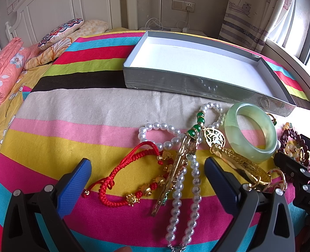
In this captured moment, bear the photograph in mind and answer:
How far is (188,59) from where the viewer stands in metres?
0.226

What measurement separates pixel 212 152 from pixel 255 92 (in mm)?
106

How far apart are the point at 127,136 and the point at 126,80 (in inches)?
2.90

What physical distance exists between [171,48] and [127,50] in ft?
0.305

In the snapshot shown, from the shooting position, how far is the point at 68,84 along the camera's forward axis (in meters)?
0.182

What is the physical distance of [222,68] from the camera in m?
0.219

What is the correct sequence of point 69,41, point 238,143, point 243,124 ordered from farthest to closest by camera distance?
point 69,41 → point 243,124 → point 238,143

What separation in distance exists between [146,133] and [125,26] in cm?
108.7

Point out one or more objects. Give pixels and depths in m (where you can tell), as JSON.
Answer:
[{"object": "pearl string", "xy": [176, 195]}, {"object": "jade bangle", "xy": [251, 131]}, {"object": "red cord bracelet", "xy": [126, 181]}, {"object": "grey box", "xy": [192, 85], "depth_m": 0.154}]

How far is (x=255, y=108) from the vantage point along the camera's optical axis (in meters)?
0.141

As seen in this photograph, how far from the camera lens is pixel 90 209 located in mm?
89

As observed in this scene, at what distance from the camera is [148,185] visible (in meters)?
0.105

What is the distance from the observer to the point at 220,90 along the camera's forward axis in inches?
5.96

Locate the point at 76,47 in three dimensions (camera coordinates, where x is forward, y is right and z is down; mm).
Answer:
(277, -212, -213)

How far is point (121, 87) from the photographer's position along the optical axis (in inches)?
6.95

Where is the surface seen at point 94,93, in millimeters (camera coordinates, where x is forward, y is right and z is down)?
(167, -81, -43)

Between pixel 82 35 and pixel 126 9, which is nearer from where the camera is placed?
pixel 82 35

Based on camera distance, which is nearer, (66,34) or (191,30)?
(66,34)
